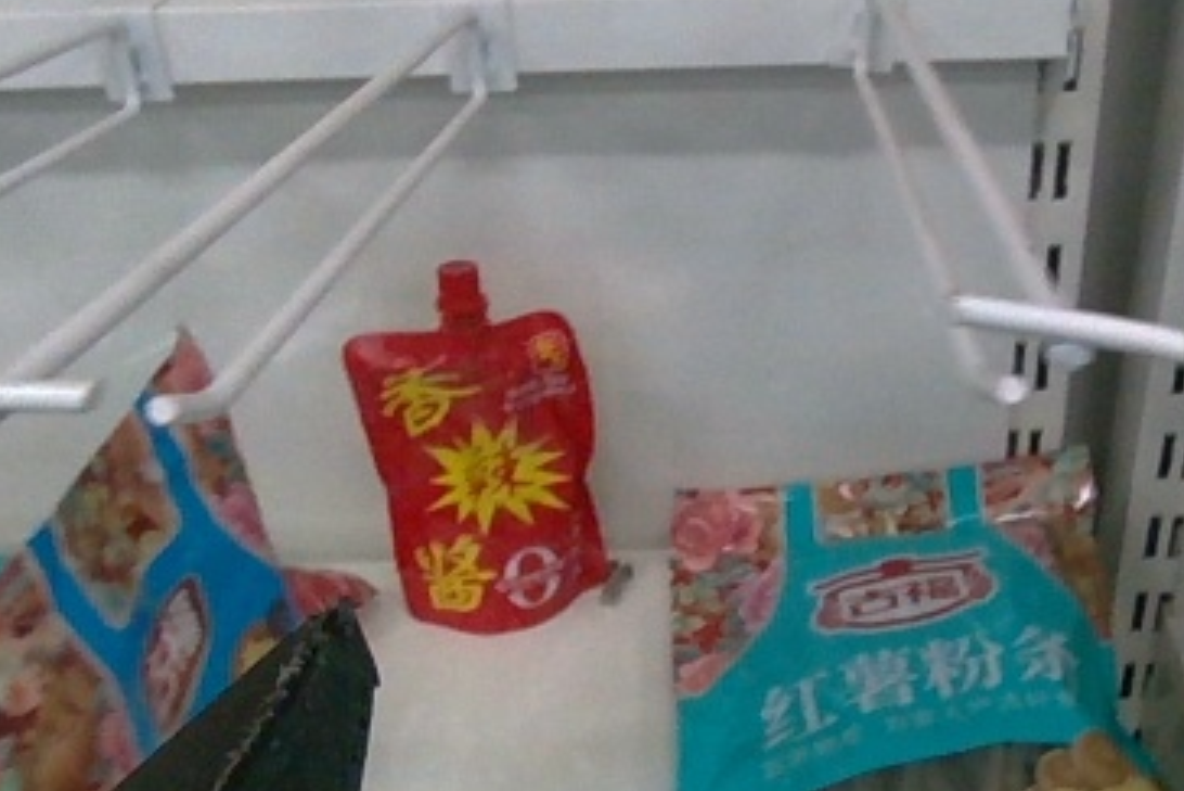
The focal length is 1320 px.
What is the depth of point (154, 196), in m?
0.542
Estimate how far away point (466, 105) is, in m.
0.475
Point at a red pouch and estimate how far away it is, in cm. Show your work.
Location: (473, 405)
Opposite edges: (382, 472), (593, 417)
Size in the image = √((593 - 382)² + (472 - 417)²) = 218 px
Real size ≈ 9.1 cm
Distance = focal length · real size / size in the image = 1320 · 9.1 / 218 = 55.1 cm
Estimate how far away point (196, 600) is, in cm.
35.4
